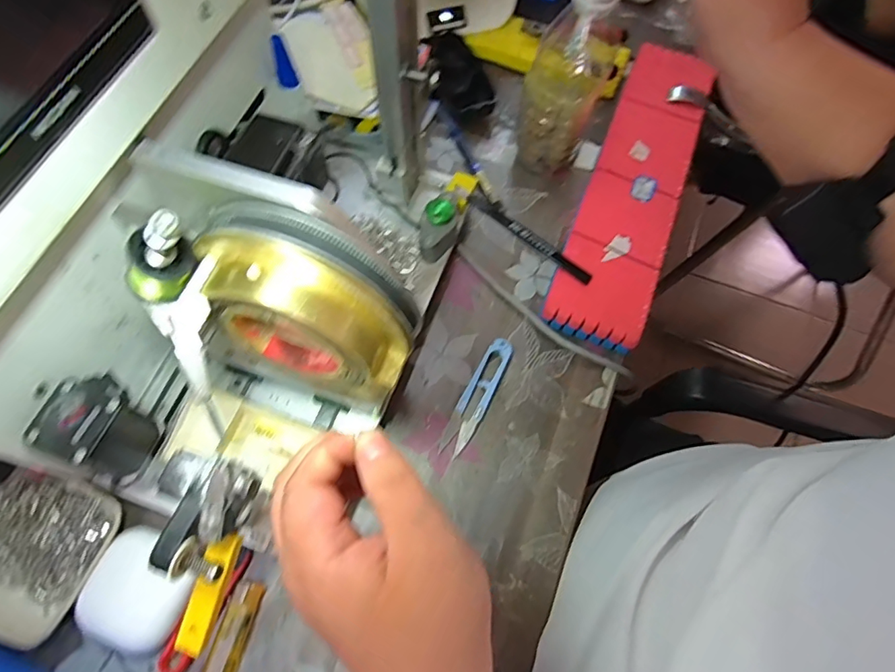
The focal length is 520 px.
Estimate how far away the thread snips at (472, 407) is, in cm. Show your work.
Opposite edges: (510, 342), (451, 461)
Real size ≈ 10.5 cm
Apparent size = √((510 − 451)² + (461 − 342)²) = 133 px
Distance = focal length × real size ÷ apparent size = 520 × 10.5 ÷ 133 = 41.1 cm
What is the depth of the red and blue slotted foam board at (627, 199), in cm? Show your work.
Opposite edges: (682, 53), (585, 340)
Real size ≈ 27.8 cm
Apparent size = √((682 − 585)² + (340 − 53)²) = 303 px
Distance = focal length × real size ÷ apparent size = 520 × 27.8 ÷ 303 = 47.7 cm
